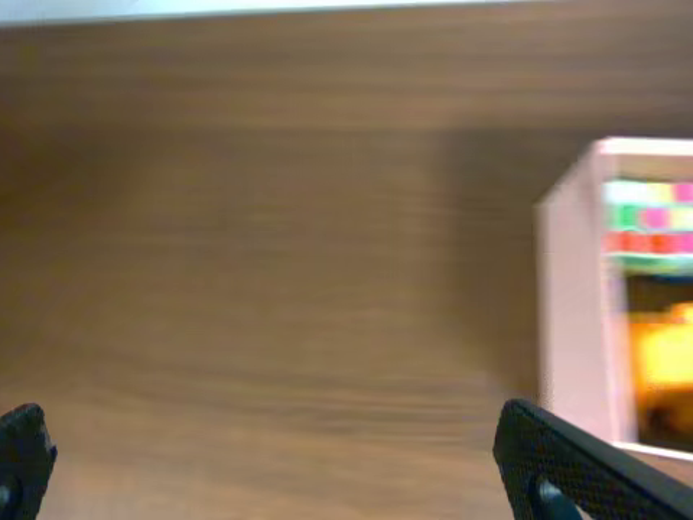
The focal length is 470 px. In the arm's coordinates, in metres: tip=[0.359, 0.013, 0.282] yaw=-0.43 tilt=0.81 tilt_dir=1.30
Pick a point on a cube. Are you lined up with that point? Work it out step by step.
Cube: at (674, 217)
Spot straight below the gripper: (339, 429)
Error right in the picture: about 0.236 m
Error up in the picture: about 0.136 m
Picture right, in the arm's axes = (cos(yaw), sin(yaw)) = (cos(-0.43), sin(-0.43)) = (0.909, -0.417)
Picture up, in the arm's axes = (-sin(yaw), cos(yaw)) = (0.417, 0.909)
Move = error right * picture right + error up * picture up = 0.236 * (0.909, -0.417) + 0.136 * (0.417, 0.909) = (0.271, 0.025) m
New position = tip + move = (0.359, 0.013) + (0.271, 0.025) = (0.630, 0.038) m
Distance to move = sqrt(0.271^2 + 0.025^2) = 0.272 m
Lined up (within 0.02 m)? 0.272 >= 0.02, so no
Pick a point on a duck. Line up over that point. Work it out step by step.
Duck: at (689, 325)
Spot straight below the gripper: (339, 429)
Error right in the picture: about 0.222 m
Error up in the picture: about 0.061 m
Picture right, in the arm's axes = (cos(yaw), sin(yaw)) = (cos(-0.43), sin(-0.43)) = (0.909, -0.417)
Picture up, in the arm's axes = (-sin(yaw), cos(yaw)) = (0.417, 0.909)
Move = error right * picture right + error up * picture up = 0.222 * (0.909, -0.417) + 0.061 * (0.417, 0.909) = (0.227, -0.037) m
New position = tip + move = (0.359, 0.013) + (0.227, -0.037) = (0.586, -0.024) m
Distance to move = sqrt(0.227^2 + (-0.037)^2) = 0.230 m
Already lined up (within 0.02 m)? 0.230 >= 0.02, so no
